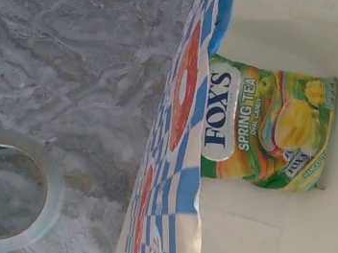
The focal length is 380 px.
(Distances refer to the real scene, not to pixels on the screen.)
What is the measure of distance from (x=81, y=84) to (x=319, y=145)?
0.239 m

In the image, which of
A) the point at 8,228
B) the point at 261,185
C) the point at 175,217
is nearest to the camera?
the point at 175,217

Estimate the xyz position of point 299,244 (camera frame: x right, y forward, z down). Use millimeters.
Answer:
(130, 371, 118)

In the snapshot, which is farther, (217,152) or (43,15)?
(43,15)

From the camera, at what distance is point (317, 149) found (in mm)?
360

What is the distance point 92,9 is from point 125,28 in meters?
0.040

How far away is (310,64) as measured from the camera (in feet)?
1.365

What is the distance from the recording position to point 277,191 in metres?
0.383

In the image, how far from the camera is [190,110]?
10.6 centimetres

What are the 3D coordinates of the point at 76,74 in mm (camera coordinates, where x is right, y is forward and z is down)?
(-93, 382, -52)

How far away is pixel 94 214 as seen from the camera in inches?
13.85

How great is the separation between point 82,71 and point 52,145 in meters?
0.081

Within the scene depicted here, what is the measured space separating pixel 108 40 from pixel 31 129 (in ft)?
0.395

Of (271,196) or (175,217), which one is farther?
(271,196)

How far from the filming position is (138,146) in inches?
14.71

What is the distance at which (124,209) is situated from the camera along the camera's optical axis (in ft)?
1.174

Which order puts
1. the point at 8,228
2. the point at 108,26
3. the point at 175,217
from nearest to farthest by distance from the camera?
the point at 175,217, the point at 8,228, the point at 108,26

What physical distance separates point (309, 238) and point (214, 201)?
100 millimetres

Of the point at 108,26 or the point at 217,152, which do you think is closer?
the point at 217,152

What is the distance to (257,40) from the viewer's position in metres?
0.415

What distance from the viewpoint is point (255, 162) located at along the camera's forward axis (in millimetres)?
359

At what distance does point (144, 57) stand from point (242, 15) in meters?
0.105

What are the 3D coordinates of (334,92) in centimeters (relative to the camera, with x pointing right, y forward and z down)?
(16.5, 38.6, -3.4)
